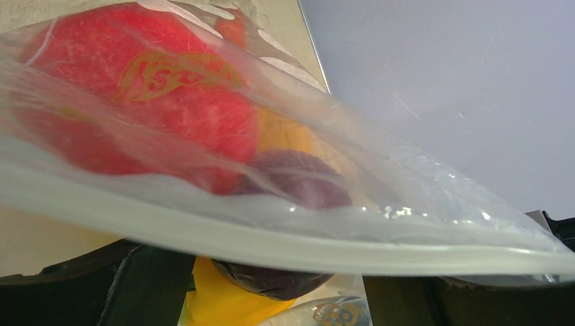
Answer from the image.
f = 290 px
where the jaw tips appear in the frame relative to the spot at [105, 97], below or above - Below.
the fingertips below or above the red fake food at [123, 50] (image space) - Below.
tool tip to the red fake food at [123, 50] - 141 millimeters.
